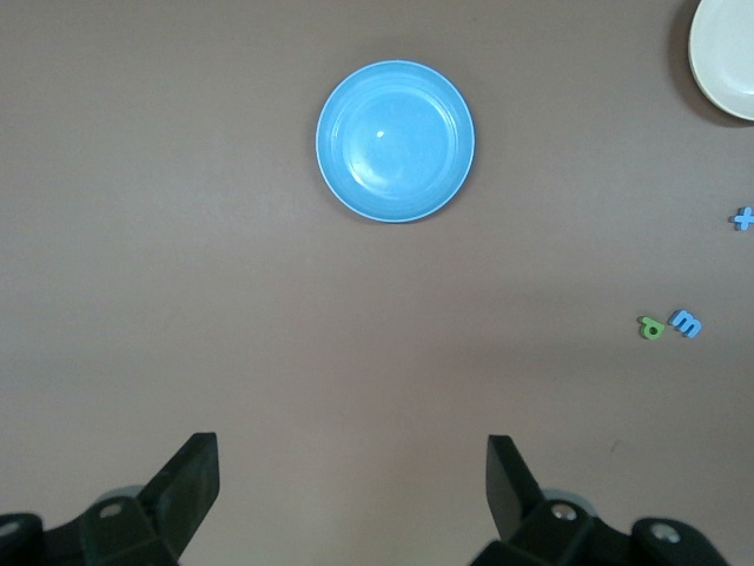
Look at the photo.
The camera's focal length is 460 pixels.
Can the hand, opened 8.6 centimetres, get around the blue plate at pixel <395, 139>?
No.
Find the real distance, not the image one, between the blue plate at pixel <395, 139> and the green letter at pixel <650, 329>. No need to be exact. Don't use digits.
Forty-three centimetres.
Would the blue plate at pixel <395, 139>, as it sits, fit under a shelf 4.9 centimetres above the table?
Yes.
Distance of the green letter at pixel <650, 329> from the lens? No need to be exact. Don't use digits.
Sixty-one centimetres.
